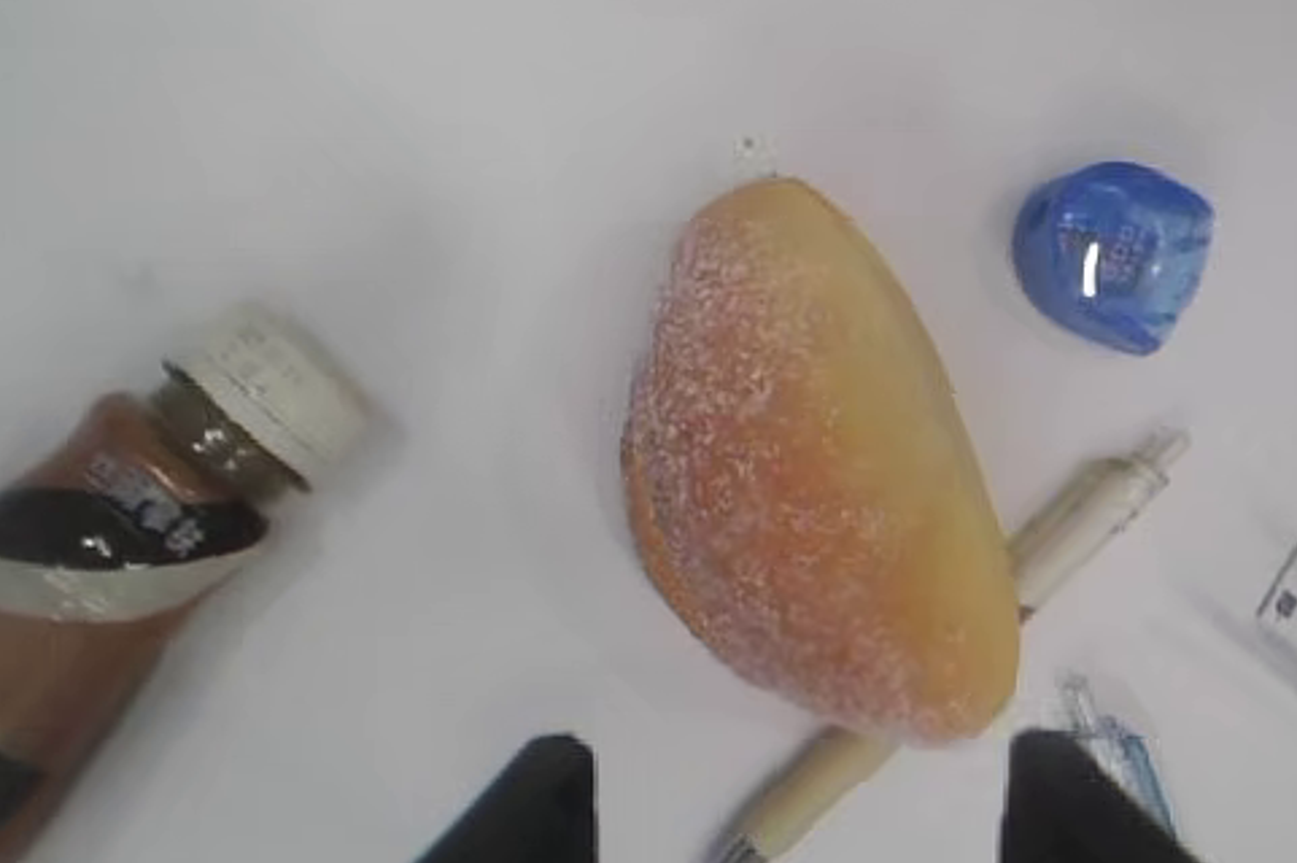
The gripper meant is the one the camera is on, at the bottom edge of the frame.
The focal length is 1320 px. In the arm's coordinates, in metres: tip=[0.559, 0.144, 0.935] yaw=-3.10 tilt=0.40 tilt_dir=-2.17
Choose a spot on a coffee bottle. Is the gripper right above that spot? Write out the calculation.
Coffee bottle: at (76, 575)
Spot straight below the gripper: (600, 596)
Offset right in the picture ≈ -0.086 m
Offset up in the picture ≈ 0.012 m
Picture right, in the arm's axes = (cos(yaw), sin(yaw)) = (cos(-3.10), sin(-3.10)) = (-0.999, -0.042)
Picture up, in the arm's axes = (-sin(yaw), cos(yaw)) = (0.042, -0.999)
Move = offset right × picture right + offset up × picture up = -0.086 × (-0.999, -0.042) + 0.012 × (0.042, -0.999) = (0.086, -0.008) m
Goal = tip + move = (0.559, 0.144) + (0.086, -0.008) = (0.645, 0.136) m
Length of the move = √(0.086² + (-0.008)²) = 0.086 m
Lined up (within 0.02 m)? 0.086 ≥ 0.02, so no
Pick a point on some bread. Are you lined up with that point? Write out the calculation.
Bread: at (821, 457)
Spot straight below the gripper: (600, 596)
Offset right in the picture ≈ 0.029 m
Offset up in the picture ≈ 0.031 m
Picture right, in the arm's axes = (cos(yaw), sin(yaw)) = (cos(-3.10), sin(-3.10)) = (-0.999, -0.042)
Picture up, in the arm's axes = (-sin(yaw), cos(yaw)) = (0.042, -0.999)
Move = offset right × picture right + offset up × picture up = 0.029 × (-0.999, -0.042) + 0.031 × (0.042, -0.999) = (-0.028, -0.032) m
Goal = tip + move = (0.559, 0.144) + (-0.028, -0.032) = (0.531, 0.112) m
Length of the move = √((-0.028)² + (-0.032)²) = 0.043 m
Lined up (within 0.02 m)? 0.043 ≥ 0.02, so no
